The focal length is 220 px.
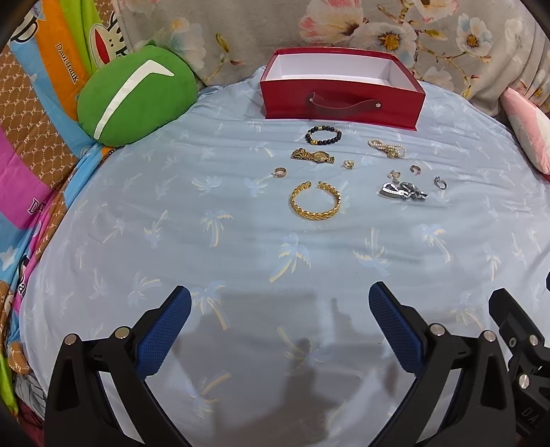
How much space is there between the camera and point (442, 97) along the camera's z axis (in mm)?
411

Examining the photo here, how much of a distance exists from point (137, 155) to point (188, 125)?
0.465 ft

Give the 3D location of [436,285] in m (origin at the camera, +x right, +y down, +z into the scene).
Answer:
(0.166, 0.065, 0.173)

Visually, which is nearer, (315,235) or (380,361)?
(380,361)

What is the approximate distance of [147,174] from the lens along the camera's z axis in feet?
1.153

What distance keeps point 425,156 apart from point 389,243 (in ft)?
0.724

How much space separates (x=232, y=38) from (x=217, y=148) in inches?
15.28

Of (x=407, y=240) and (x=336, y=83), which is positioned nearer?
(x=407, y=240)

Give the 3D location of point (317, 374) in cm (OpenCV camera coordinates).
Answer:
(3.4, 12.4, 14.6)

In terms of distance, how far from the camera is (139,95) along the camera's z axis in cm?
41.5

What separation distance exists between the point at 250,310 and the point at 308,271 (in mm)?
67

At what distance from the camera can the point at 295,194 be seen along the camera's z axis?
27.1 cm

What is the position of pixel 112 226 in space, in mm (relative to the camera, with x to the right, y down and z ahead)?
(-257, 6, 276)

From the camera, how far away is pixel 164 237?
0.252 meters

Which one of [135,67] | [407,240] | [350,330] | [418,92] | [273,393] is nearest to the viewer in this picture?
[273,393]

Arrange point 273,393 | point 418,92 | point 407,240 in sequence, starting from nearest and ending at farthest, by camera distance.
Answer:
point 273,393 < point 407,240 < point 418,92

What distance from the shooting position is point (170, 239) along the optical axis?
0.249m

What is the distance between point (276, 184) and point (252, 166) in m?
0.058

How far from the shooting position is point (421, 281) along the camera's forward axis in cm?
18.0

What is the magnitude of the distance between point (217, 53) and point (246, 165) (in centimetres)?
45.1

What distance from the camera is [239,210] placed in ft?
0.875

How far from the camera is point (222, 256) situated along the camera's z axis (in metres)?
0.227

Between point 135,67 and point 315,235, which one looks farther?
point 135,67
